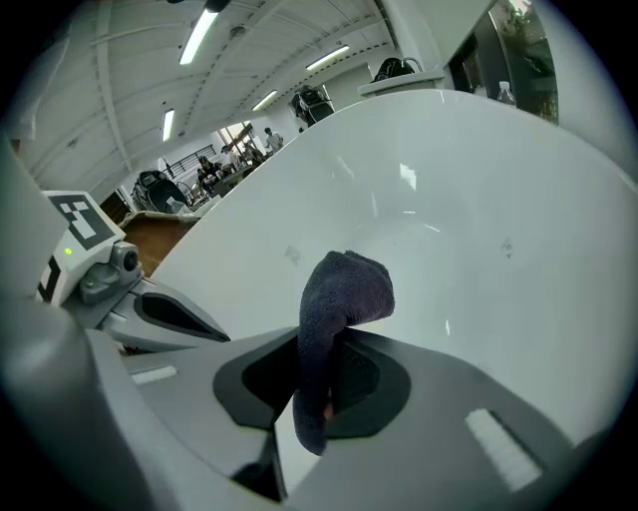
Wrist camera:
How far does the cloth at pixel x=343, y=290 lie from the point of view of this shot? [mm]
85 mm.
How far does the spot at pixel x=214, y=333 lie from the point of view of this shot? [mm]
114 mm.
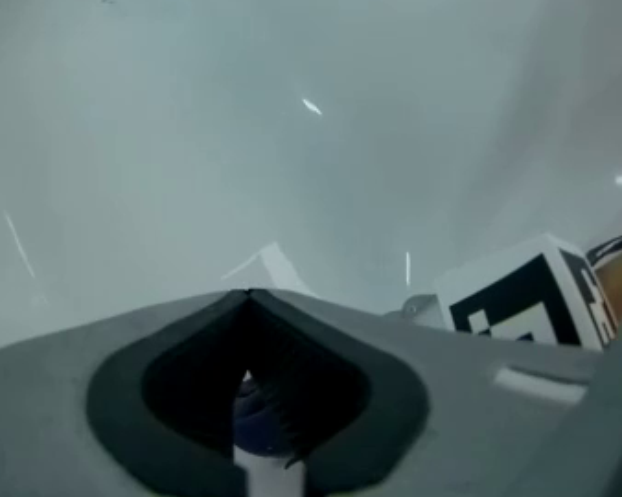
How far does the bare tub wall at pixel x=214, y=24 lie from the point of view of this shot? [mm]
309 mm.
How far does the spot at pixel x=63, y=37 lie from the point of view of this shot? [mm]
197 mm.
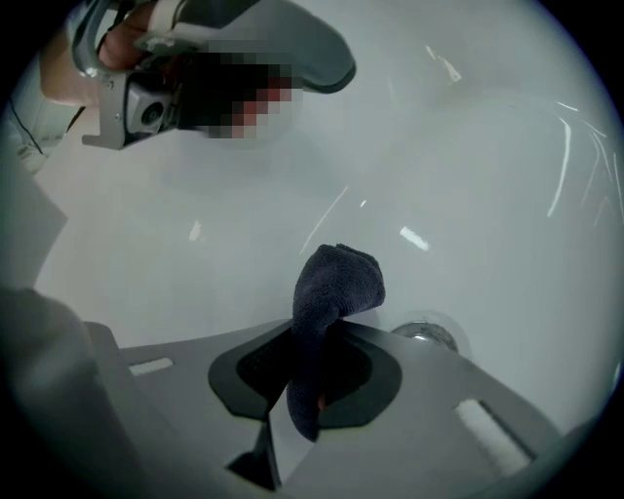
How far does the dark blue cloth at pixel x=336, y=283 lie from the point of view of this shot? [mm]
84 mm.
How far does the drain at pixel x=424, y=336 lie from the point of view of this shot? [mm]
94 mm.
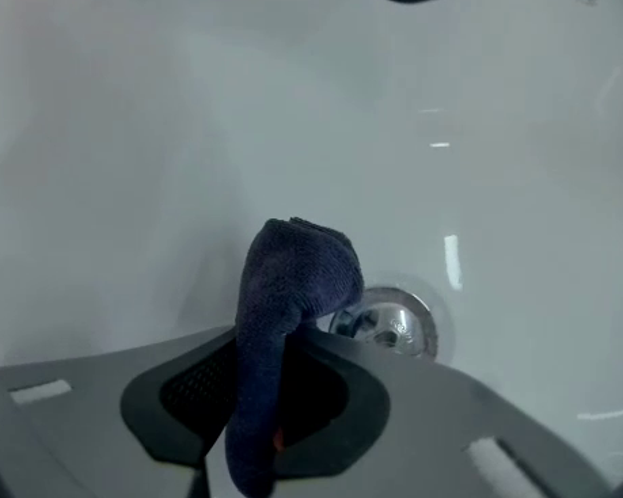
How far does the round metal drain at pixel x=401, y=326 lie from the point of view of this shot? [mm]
128 mm.
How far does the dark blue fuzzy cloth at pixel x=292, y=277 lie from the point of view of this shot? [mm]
88 mm.
